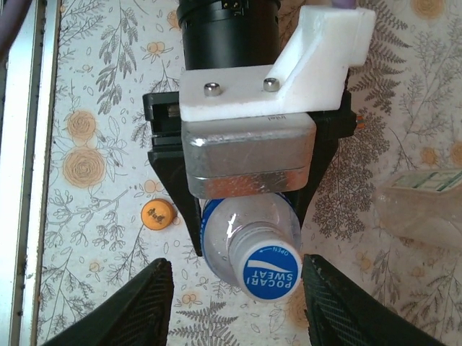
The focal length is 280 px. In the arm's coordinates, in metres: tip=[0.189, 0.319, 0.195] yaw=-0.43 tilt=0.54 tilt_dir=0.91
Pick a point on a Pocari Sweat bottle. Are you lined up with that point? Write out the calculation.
Pocari Sweat bottle: pixel (250, 241)
Spot straight below the gripper: (225, 246)
Gap right in the picture ≈ 0.010 m
Gap up in the picture ≈ 0.005 m
Picture right, in the arm's axes = (cos(yaw), sin(yaw)) = (cos(-0.43), sin(-0.43)) = (0.909, -0.417)
Picture up, in the arm's axes = (-sin(yaw), cos(yaw)) = (0.417, 0.909)
Move = gap right × picture right + gap up × picture up = 0.010 × (0.909, -0.417) + 0.005 × (0.417, 0.909) = (0.011, 0.000) m
Target = tip + move = (0.189, 0.319) + (0.011, 0.000) = (0.200, 0.319) m
Distance to move = √(0.011² + 0.000²) = 0.011 m
Lined up (within 0.02 m)? 0.011 < 0.02, so yes
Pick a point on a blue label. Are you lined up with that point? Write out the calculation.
Blue label: pixel (270, 273)
Spot straight below the gripper: (225, 246)
Gap right in the picture ≈ 0.017 m
Gap up in the picture ≈ -0.009 m
Picture right, in the arm's axes = (cos(yaw), sin(yaw)) = (cos(-0.43), sin(-0.43)) = (0.909, -0.417)
Picture up, in the arm's axes = (-sin(yaw), cos(yaw)) = (0.417, 0.909)
Move = gap right × picture right + gap up × picture up = 0.017 × (0.909, -0.417) + (-0.009) × (0.417, 0.909) = (0.012, -0.015) m
Target = tip + move = (0.189, 0.319) + (0.012, -0.015) = (0.201, 0.304) m
Distance to move = √(0.012² + (-0.015)²) = 0.019 m
Lined up (within 0.02 m)? 0.019 < 0.02, so yes
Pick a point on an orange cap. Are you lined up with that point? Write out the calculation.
Orange cap: pixel (157, 212)
Spot straight below the gripper: (225, 246)
Gap right in the picture ≈ -0.051 m
Gap up in the picture ≈ 0.008 m
Picture right, in the arm's axes = (cos(yaw), sin(yaw)) = (cos(-0.43), sin(-0.43)) = (0.909, -0.417)
Picture up, in the arm's axes = (-sin(yaw), cos(yaw)) = (0.417, 0.909)
Move = gap right × picture right + gap up × picture up = -0.051 × (0.909, -0.417) + 0.008 × (0.417, 0.909) = (-0.043, 0.029) m
Target = tip + move = (0.189, 0.319) + (-0.043, 0.029) = (0.146, 0.348) m
Distance to move = √((-0.043)² + 0.029²) = 0.052 m
Lined up (within 0.02 m)? 0.052 ≥ 0.02, so no
